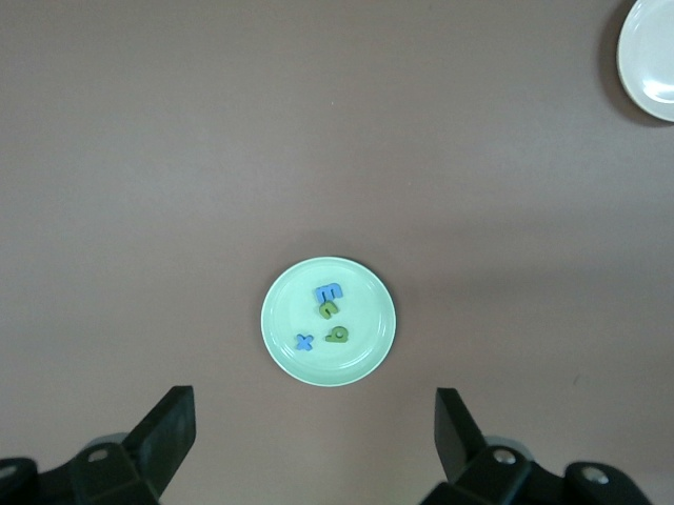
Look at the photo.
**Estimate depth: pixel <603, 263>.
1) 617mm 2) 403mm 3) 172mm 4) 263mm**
1

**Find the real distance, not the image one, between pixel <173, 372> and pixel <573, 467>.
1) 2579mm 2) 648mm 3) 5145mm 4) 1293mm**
2

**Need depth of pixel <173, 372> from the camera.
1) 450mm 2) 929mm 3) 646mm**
3

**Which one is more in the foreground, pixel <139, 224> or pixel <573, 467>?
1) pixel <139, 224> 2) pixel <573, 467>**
2

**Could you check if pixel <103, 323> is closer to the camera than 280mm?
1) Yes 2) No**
2

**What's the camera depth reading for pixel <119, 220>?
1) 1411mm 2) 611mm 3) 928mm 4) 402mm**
2

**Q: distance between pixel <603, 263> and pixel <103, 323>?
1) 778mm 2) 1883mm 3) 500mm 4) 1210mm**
1

